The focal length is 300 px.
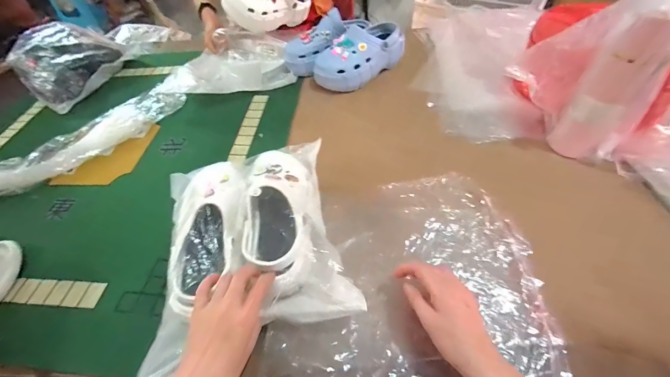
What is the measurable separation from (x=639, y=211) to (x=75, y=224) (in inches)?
39.00

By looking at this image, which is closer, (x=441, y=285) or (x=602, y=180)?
(x=441, y=285)

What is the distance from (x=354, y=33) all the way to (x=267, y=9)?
230mm

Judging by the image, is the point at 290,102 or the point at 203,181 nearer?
the point at 203,181

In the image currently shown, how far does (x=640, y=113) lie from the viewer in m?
0.473

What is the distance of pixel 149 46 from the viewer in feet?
3.323

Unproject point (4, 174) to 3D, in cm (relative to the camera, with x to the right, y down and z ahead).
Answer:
(-66.9, -2.9, 61.1)

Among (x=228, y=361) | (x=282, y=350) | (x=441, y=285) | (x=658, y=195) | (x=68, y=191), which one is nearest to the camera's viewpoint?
(x=228, y=361)

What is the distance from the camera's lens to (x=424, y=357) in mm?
386

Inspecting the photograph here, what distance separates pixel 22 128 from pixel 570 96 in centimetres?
121.8

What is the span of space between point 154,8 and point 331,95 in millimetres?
930

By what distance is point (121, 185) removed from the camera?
633mm

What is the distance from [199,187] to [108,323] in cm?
29.3

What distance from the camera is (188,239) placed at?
1.351 ft

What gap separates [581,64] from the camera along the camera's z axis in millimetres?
470

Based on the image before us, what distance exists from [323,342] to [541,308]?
0.964 feet

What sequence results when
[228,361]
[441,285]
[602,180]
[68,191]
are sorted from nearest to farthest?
[228,361] < [441,285] < [602,180] < [68,191]

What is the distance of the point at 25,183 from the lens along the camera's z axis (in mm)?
618

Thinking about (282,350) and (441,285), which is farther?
(282,350)

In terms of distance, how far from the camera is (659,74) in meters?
0.424

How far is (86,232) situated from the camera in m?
0.585

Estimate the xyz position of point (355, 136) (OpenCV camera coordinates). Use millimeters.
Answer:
(43, -107, 626)

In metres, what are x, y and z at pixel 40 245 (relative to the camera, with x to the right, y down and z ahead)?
(-0.537, 0.103, 0.550)
